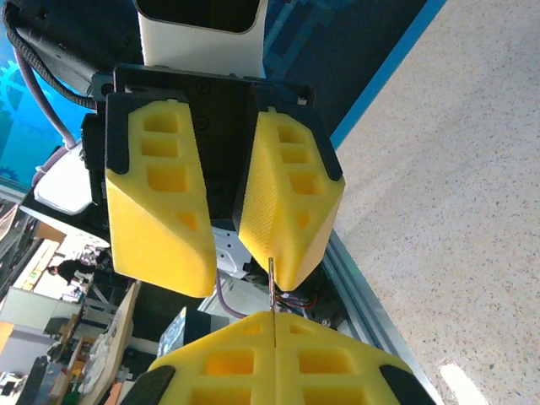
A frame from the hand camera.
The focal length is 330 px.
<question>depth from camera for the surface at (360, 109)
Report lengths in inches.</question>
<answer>Approx. 28.9 in</answer>
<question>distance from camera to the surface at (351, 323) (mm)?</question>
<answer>Approx. 485 mm</answer>
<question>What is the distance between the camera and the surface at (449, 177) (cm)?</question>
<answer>Approx. 44.7 cm</answer>
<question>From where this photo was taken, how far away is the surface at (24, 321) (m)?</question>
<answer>Approx. 2.775 m</answer>
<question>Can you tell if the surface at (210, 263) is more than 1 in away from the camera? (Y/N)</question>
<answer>Y</answer>
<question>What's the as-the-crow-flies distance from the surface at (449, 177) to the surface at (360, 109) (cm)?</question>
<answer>Approx. 34.1 cm</answer>
